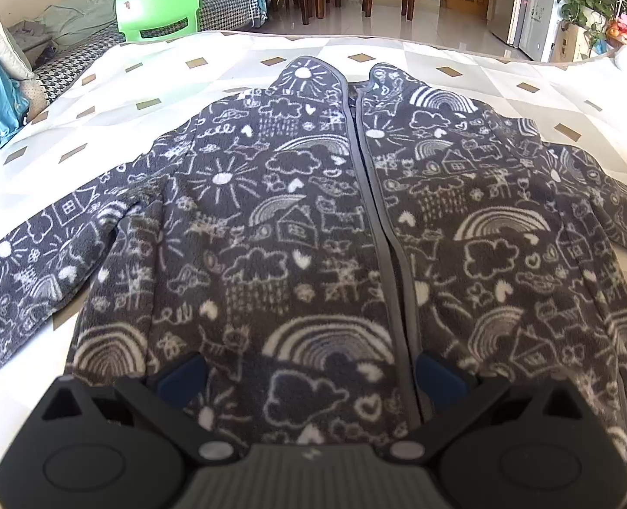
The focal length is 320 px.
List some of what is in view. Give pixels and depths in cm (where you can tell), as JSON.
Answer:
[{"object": "diamond-patterned tablecloth", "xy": [499, 80], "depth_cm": 49.1}, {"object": "green plastic chair", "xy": [158, 6]}, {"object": "whole fleece jacket", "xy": [304, 240], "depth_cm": 20.1}]

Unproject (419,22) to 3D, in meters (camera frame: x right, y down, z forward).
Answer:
(0.845, -1.889, 2.008)

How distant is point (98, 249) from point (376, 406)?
0.684ft

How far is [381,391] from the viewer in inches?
5.42

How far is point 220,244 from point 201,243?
0.045ft

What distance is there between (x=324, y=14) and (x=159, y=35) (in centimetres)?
179.9

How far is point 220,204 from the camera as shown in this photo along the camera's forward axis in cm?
23.0

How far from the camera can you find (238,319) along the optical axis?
161 mm

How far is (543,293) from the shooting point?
16.6 centimetres

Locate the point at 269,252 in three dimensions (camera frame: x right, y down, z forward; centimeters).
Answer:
(-2.6, -0.2, 19.1)

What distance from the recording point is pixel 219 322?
6.35 inches

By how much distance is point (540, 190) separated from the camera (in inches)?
8.59

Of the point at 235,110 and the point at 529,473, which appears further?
the point at 235,110

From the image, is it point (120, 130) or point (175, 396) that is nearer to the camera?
point (175, 396)

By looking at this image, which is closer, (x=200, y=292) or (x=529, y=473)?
(x=529, y=473)

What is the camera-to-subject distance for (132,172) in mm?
269

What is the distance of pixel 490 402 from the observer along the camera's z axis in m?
0.070

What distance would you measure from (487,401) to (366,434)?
7.1 centimetres
